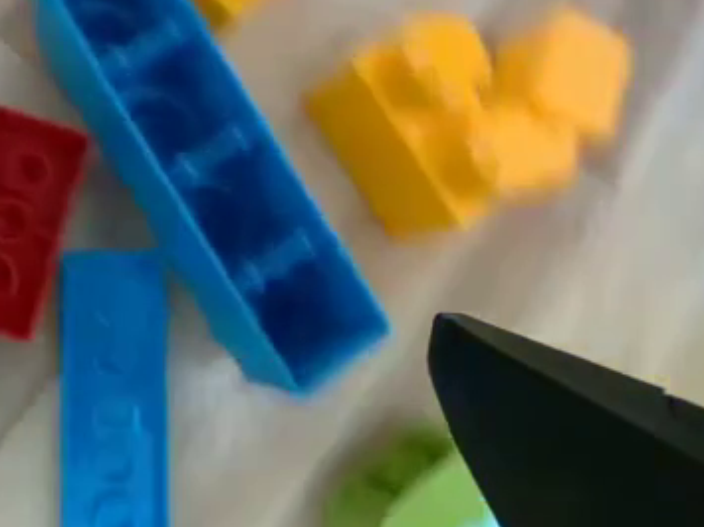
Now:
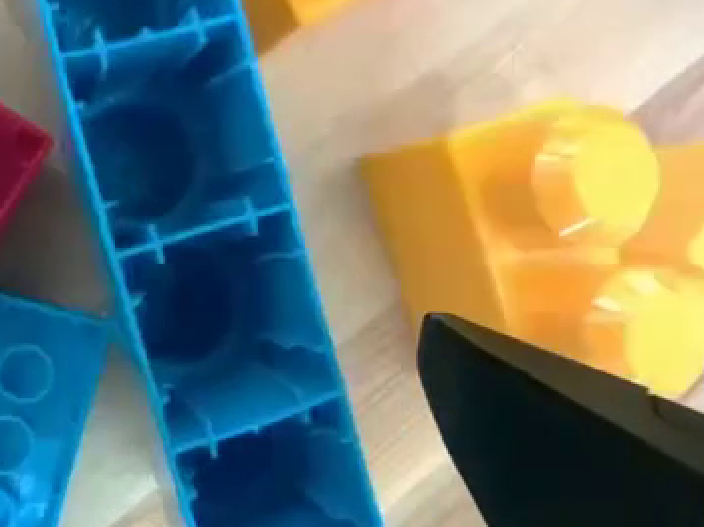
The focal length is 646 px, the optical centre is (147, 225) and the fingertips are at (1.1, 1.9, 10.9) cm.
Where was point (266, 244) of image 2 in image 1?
[257, 153]
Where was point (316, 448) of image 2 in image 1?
[325, 268]
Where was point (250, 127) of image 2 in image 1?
[224, 87]
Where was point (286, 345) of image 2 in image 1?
[288, 212]
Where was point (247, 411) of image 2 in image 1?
[276, 258]
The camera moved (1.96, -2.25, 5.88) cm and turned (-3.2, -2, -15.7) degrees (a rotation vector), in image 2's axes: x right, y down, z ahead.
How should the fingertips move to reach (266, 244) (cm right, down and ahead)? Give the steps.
Same point in image 1: (257, 153)
Lens distortion: small
Corrected for the turn = (257, 153) rotated by (3.2, 2, 15.7) degrees = (301, 152)
Shift in y = 152 - 244 = -92 px
Pixels from centre = 152 - 225 = -73 px
Depth = (focal length · move down - pixels from centre · move ahead) / shift = (646 · (-2.25) - (-73) · 5.88) / (-92) = (-1453.5 - (-429.24)) / (-92) = -1024.26 / (-92) = 11.1 cm
Right of the camera = (x - centre x) · depth / focal length = (266 - 147) · 11.1 / 646 = 2.0 cm
Down from the camera = (y - centre y) · depth / focal length = (244 - 225) · 11.1 / 646 = 0.3 cm
From the fingertips = (right, down, depth) - fingertips = (2.0, 0.3, 11.1) - (1.1, 1.9, 10.9) = (0.9, -1.6, 0.2) cm
Would the fingertips close on that exact spot? maybe
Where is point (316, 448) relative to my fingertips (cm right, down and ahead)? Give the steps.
Same point in image 1: (325, 268)
Lens distortion: small
Corrected for the turn = (325, 268) rotated by (3.2, 2, 15.7) degrees = (335, 282)
Shift in y = 282 - 448 = -166 px
Pixels from centre = 282 - 225 = 57 px
Depth = (focal length · move down - pixels from centre · move ahead) / shift = (646 · (-2.25) - 57 · 5.88) / (-166) = (-1453.5 - 335.16) / (-166) = -1788.66 / (-166) = 10.8 cm
Right of the camera = (x - centre x) · depth / focal length = (316 - 147) · 10.8 / 646 = 2.8 cm
Down from the camera = (y - centre y) · depth / focal length = (448 - 225) · 10.8 / 646 = 3.7 cm
From the fingertips = (right, down, depth) - fingertips = (2.8, 3.7, 10.8) - (1.1, 1.9, 10.9) = (1.7, 1.8, -0.1) cm
Would the fingertips close on that exact spot? maybe
